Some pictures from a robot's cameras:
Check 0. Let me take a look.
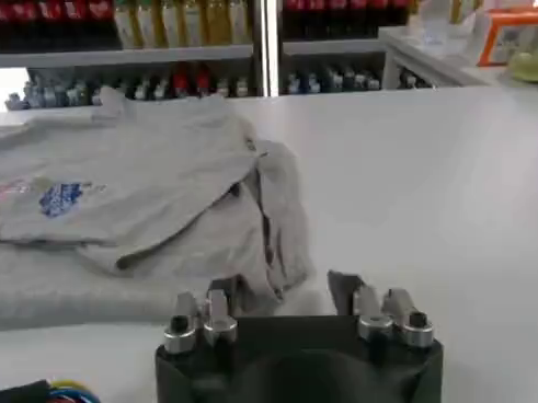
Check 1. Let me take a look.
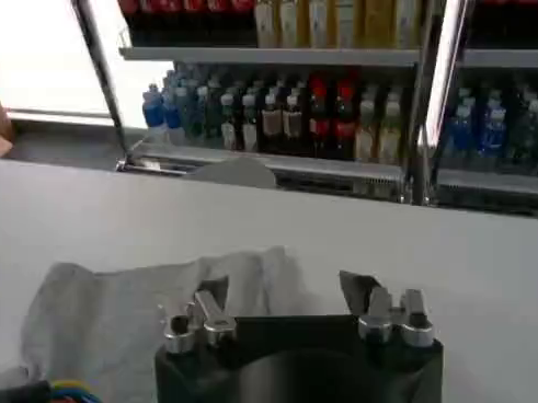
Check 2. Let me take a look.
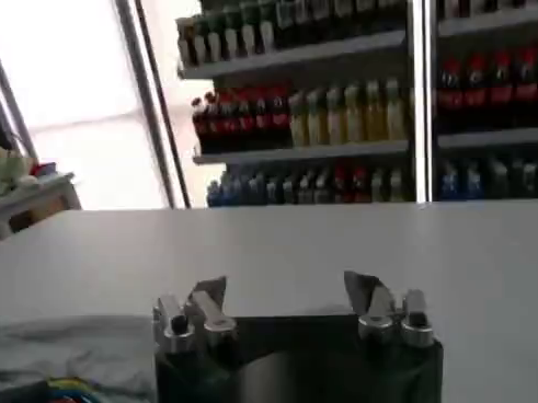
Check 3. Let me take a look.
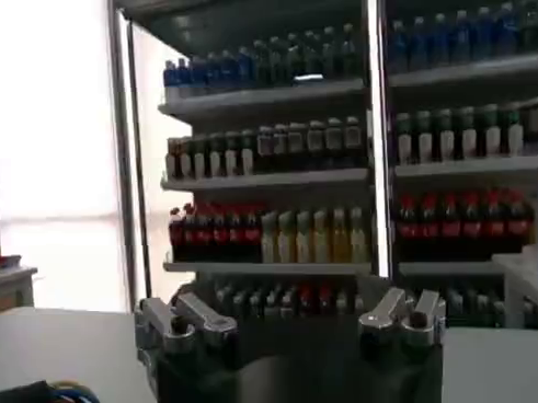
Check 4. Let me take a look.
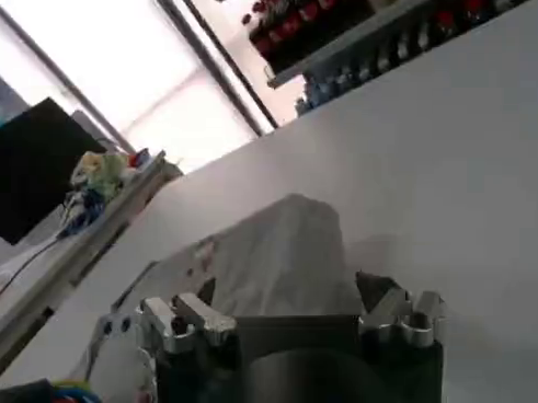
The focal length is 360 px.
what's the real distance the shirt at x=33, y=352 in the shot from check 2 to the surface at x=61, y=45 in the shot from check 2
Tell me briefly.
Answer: 260.9 centimetres
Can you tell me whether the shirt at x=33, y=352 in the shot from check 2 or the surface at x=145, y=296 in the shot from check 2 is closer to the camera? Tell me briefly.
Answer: The shirt at x=33, y=352 in the shot from check 2 is the nearer one.
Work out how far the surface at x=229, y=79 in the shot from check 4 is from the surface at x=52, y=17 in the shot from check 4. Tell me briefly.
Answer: About 132.5 centimetres apart.
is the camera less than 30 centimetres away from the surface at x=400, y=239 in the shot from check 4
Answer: Yes
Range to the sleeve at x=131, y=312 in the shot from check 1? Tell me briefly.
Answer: Roughly 24.5 centimetres from the viewpoint.
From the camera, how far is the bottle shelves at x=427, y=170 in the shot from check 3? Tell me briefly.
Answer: Looks like 128.8 centimetres.
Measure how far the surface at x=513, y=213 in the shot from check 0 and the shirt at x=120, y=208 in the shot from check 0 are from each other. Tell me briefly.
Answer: I get 34.1 centimetres.
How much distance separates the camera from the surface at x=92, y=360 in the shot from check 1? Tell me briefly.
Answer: About 21.8 centimetres from the camera.
